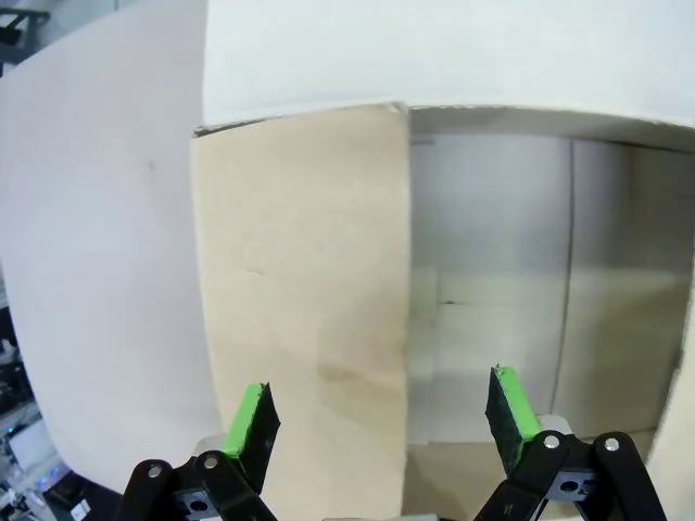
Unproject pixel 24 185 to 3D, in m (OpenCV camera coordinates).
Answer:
(-0.387, -0.097, 0.351)

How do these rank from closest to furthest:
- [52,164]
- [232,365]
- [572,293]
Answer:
[232,365], [572,293], [52,164]

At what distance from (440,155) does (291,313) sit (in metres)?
0.16

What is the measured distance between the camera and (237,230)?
0.18 meters

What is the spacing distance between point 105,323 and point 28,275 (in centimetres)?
15.3

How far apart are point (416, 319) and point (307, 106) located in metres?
0.17

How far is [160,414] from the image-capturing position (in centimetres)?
36.8

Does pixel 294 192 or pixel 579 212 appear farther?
pixel 579 212

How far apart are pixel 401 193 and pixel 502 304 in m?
0.18

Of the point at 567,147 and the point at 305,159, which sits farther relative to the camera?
the point at 567,147

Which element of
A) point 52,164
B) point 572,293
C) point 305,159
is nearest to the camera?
point 305,159

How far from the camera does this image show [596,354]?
0.26m

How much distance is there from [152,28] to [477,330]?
381mm

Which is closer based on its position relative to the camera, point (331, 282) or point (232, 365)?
point (331, 282)

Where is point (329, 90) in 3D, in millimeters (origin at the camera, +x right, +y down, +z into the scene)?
(-8, -83, 174)

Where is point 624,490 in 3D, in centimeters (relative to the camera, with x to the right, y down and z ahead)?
(6.4, 5.1, 6.3)

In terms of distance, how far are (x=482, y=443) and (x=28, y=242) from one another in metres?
0.54

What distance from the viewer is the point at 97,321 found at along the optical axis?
1.184 feet

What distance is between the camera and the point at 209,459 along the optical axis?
92mm

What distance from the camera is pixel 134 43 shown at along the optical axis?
0.29m

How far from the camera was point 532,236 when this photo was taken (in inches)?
10.20

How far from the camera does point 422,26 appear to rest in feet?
0.53

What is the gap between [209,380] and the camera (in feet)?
1.12
